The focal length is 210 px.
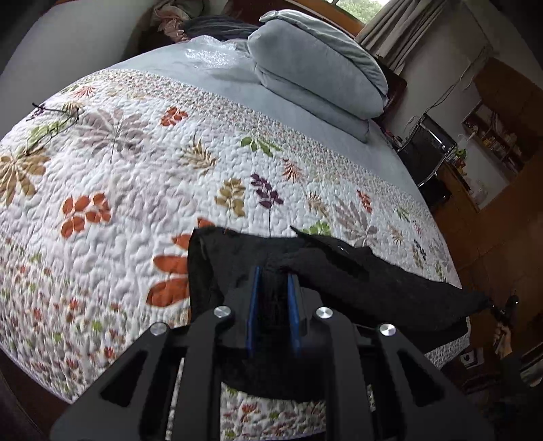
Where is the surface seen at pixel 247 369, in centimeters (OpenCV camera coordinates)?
(-2.5, 14.0, 16.4)

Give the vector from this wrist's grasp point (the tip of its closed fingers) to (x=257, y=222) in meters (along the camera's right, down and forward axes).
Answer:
(-0.025, -0.037, 0.213)

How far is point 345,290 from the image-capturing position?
0.416 feet

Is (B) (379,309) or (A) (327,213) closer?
(B) (379,309)

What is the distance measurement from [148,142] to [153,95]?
218mm

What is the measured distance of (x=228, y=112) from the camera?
52.5cm

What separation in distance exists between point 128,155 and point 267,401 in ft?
1.331

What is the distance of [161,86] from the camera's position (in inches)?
17.41

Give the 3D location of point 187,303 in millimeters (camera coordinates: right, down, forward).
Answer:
(-95, 89, 207)

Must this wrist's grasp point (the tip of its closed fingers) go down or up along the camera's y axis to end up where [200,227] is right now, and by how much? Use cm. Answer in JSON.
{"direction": "up", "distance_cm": 2.9}

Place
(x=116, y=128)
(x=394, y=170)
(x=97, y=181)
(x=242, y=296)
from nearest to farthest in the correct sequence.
(x=242, y=296) → (x=97, y=181) → (x=116, y=128) → (x=394, y=170)

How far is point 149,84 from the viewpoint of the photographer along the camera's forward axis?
0.417 m

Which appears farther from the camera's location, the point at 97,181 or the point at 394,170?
the point at 394,170

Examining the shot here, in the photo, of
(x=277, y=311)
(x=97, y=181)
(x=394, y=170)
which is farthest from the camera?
(x=394, y=170)

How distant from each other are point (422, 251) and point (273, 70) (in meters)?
0.942

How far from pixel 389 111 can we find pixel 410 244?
71.82 inches

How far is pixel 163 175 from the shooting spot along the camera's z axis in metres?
0.292

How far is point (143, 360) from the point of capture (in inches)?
1.94

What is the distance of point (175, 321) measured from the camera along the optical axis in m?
0.188

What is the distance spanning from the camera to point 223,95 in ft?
1.901

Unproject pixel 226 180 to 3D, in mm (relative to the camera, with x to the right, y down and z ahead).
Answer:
(-84, -76, 367)

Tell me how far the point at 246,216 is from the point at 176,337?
27.8 centimetres

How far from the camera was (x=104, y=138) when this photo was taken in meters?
0.256

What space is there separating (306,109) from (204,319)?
3.241 feet

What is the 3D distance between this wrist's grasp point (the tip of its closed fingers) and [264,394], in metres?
0.147

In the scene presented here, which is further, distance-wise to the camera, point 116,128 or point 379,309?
point 116,128

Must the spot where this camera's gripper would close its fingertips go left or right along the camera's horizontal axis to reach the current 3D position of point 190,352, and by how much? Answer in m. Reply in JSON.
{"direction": "left", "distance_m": 0.026}
